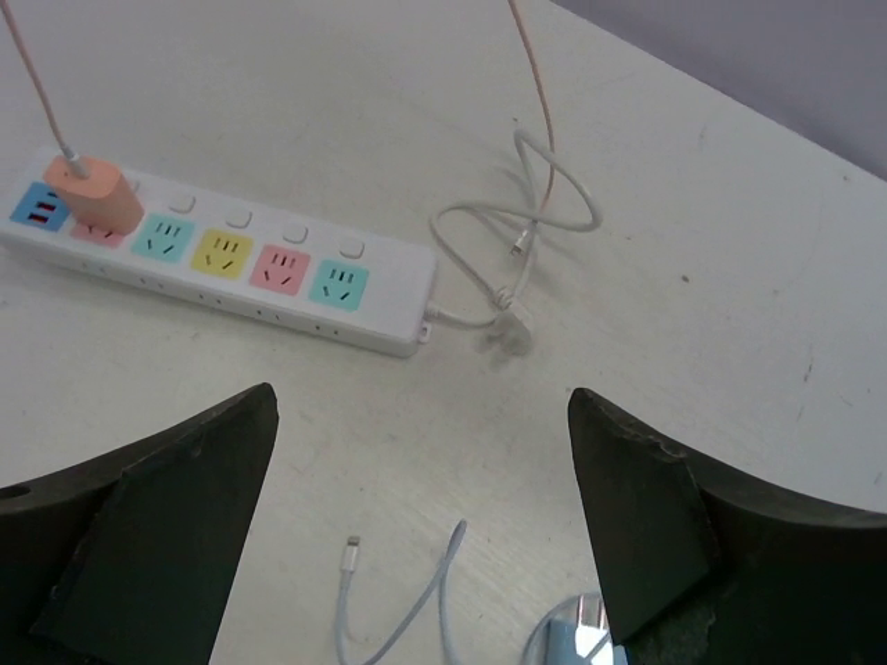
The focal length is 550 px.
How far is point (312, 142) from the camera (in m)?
0.471
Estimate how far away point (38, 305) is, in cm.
39.2
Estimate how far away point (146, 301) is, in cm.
39.8
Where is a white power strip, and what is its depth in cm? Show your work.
Location: (284, 269)
Edges: (10, 196), (426, 305)
Size in the image = √((426 - 10)² + (305 - 196)²) = 430 px
Real size ≈ 30.6 cm
Distance from the camera = focal length · real size / size in the image = 550 · 30.6 / 430 = 39.1 cm
